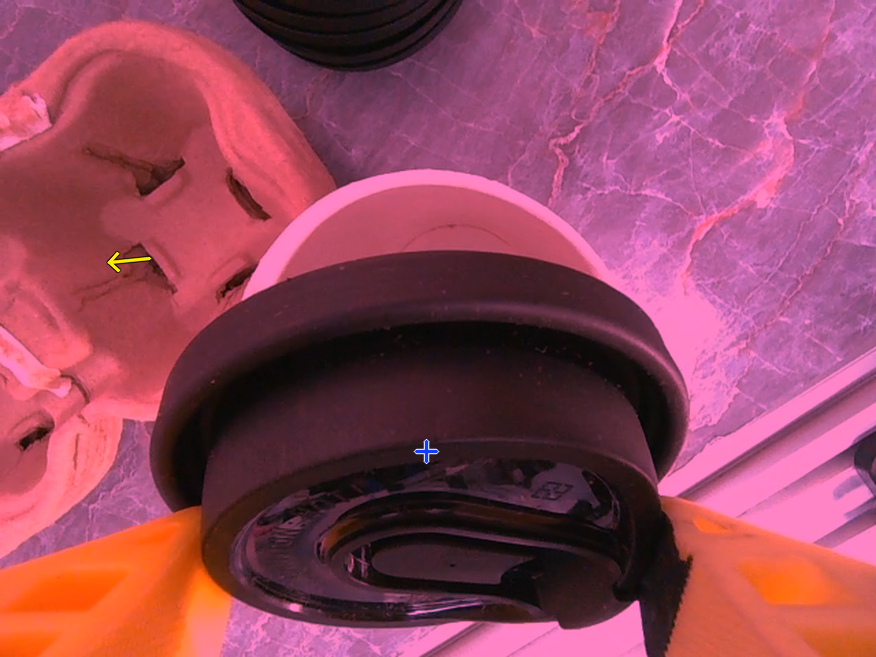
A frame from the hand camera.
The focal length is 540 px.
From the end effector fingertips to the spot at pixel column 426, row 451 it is 3.6 cm.
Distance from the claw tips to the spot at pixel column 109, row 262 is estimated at 16.2 cm.
